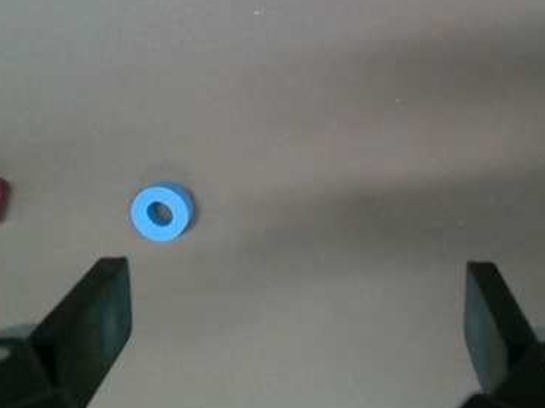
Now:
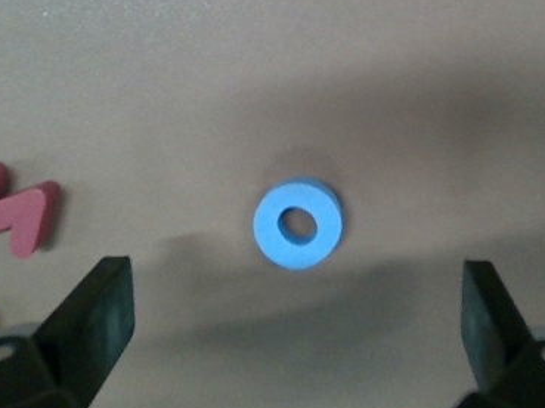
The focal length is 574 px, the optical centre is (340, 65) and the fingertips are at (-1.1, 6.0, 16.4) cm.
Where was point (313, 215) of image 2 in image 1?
[170, 207]
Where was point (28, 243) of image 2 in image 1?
out of view
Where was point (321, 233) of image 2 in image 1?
[175, 219]
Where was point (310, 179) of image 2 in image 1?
[170, 184]
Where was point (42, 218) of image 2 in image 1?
out of view
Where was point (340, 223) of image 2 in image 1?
[188, 213]
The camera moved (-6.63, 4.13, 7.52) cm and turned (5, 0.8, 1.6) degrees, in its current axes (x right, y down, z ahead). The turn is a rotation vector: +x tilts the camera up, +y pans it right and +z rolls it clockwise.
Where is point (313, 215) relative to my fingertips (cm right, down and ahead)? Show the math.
Match in image 1: (170, 207)
Lens distortion: small
With the camera's turn undone = (170, 207) rotated by (-5, -0.8, -1.6) degrees = (161, 267)
Parallax in x = 161 - 313 = -152 px
Pixels from centre = 161 - 340 = -179 px
Depth = (focal length * move right - pixels from centre * move ahead) / parallax = (574 * (-6.63) - (-179) * 7.52) / (-152) = (-3805.62 - (-1346.08)) / (-152) = -2459.54 / (-152) = 16.2 cm
Right of the camera = (x - centre x) * depth / focal length = (313 - 340) * 16.2 / 574 = -0.8 cm
Down from the camera = (y - centre y) * depth / focal length = (215 - 65) * 16.2 / 574 = 4.2 cm
Offset = (right, down, depth) - fingertips = (-0.8, 4.2, 16.2) - (-1.1, 6.0, 16.4) = (0.3, -1.8, -0.2) cm
Between the fingers? maybe
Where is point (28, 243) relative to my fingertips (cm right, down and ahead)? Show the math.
Match in image 1: out of view, so can't triangulate
Depth ≈ 16.3 cm
Right of the camera = (x - centre x) * depth / focal length = (28 - 340) * 16.3 / 574 = -8.9 cm
Down from the camera = (y - centre y) * depth / focal length = (243 - 65) * 16.3 / 574 = 5.1 cm
Offset = (right, down, depth) - fingertips = (-8.9, 5.1, 16.3) - (-1.1, 6.0, 16.4) = (-7.8, -0.9, -0.1) cm
Between the fingers? no
